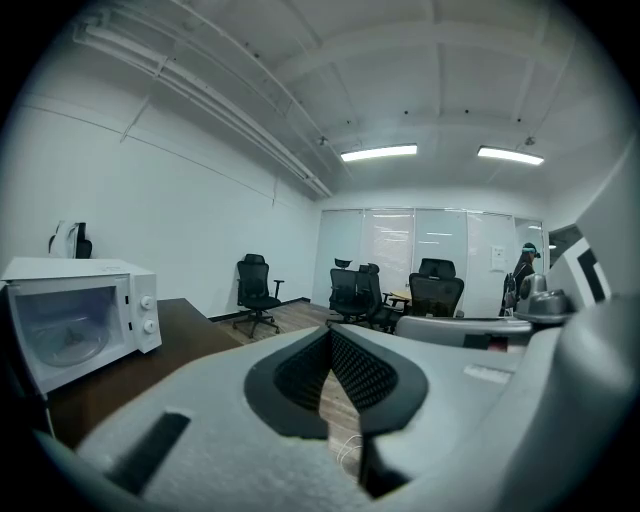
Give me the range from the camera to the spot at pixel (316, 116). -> 7.4 feet
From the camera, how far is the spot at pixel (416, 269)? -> 9.0 feet
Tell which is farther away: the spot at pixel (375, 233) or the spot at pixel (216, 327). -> the spot at pixel (375, 233)
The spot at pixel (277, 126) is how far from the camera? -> 7.3 feet
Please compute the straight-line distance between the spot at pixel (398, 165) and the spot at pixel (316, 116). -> 6.8 feet
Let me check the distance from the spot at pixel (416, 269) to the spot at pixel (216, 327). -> 10.4 feet
